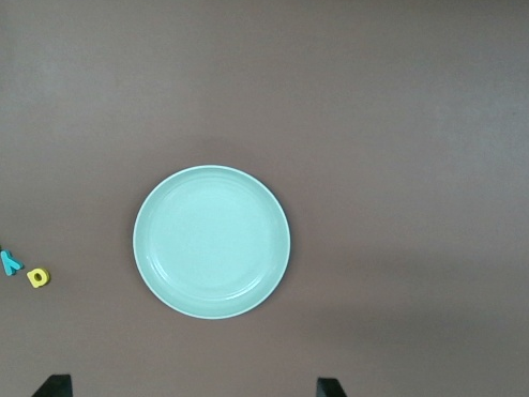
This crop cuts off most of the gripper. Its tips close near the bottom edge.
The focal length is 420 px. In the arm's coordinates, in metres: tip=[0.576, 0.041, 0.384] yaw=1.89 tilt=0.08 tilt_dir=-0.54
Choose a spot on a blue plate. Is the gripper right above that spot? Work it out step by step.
Blue plate: pixel (212, 229)
Going straight down, the gripper lands at: (231, 233)
Gap right in the image: about -0.025 m
Gap up in the image: about 0.005 m
Image right, in the arm's axes = (cos(yaw), sin(yaw)) = (cos(1.89), sin(1.89)) = (-0.314, 0.949)
Image up, in the arm's axes = (-sin(yaw), cos(yaw)) = (-0.949, -0.314)
Move = gap right * image right + gap up * image up = -0.025 * (-0.314, 0.949) + 0.005 * (-0.949, -0.314) = (0.003, -0.025) m
New position = tip + move = (0.576, 0.041) + (0.003, -0.025) = (0.579, 0.016) m
Distance to move = sqrt(0.003^2 + (-0.025)^2) = 0.025 m
Lined up (within 0.02 m)? 0.025 >= 0.02, so no
